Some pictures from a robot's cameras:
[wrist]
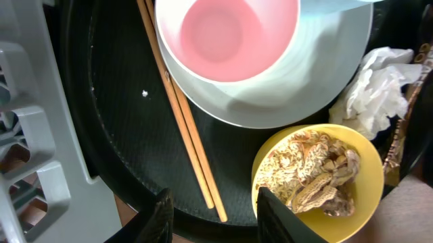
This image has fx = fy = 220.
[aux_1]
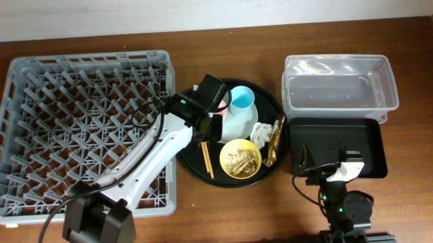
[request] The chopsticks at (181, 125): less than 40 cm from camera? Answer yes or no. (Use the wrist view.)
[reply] Yes
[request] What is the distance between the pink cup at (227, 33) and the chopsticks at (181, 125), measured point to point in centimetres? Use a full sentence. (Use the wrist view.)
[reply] The chopsticks at (181, 125) lies at a distance from the pink cup at (227, 33) of about 9.4 cm.
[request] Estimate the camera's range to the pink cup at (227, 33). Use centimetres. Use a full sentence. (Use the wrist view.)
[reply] The pink cup at (227, 33) is at a depth of 19.6 cm.
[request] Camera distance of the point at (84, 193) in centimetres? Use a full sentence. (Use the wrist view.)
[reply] The camera is separated from the point at (84, 193) by 17.9 cm.
